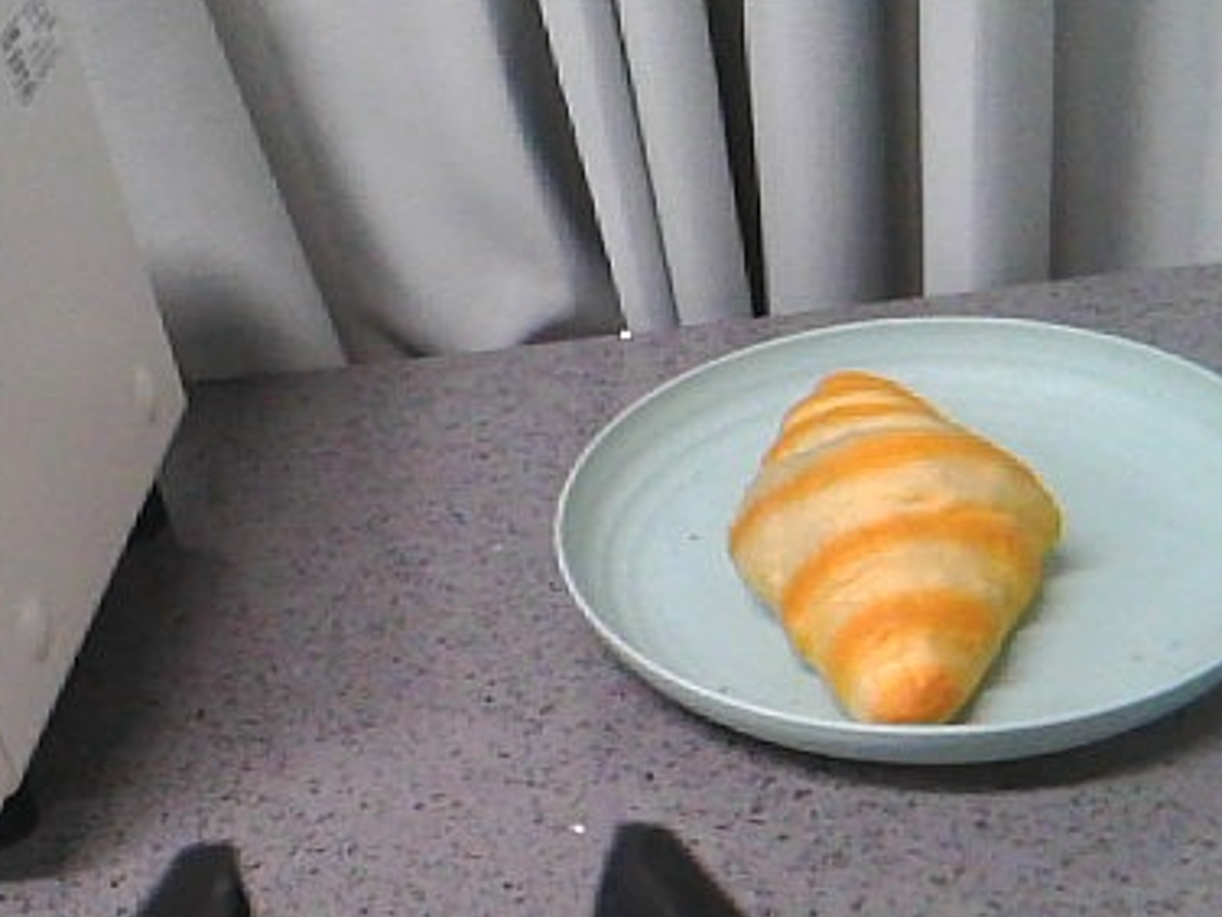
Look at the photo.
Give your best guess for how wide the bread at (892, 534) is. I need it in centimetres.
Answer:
Something like 7.9 centimetres.
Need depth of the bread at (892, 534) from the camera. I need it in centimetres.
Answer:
I'd say 40.6 centimetres.
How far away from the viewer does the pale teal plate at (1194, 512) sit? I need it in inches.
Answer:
It's roughly 17.5 inches from the lens.
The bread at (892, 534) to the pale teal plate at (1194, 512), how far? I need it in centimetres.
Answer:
roughly 10.2 centimetres
